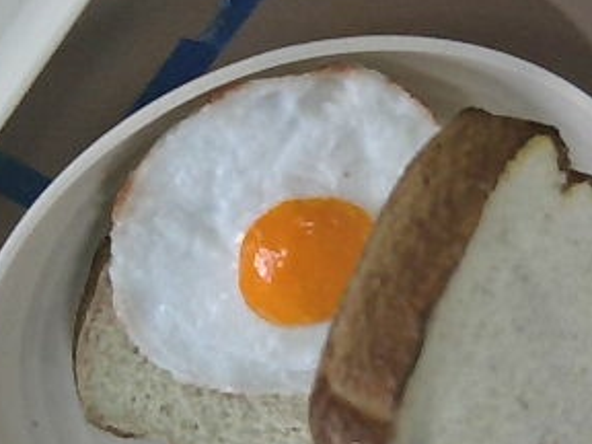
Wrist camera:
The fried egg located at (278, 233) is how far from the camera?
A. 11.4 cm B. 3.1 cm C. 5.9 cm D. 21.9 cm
D.

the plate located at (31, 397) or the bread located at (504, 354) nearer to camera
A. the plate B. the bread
B.

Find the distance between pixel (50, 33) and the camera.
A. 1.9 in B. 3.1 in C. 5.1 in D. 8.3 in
D.

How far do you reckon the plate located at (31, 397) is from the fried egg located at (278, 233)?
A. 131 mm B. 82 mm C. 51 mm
B.

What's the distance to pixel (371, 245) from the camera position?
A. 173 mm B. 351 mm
A.

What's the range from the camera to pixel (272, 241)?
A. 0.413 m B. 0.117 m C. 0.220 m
C.

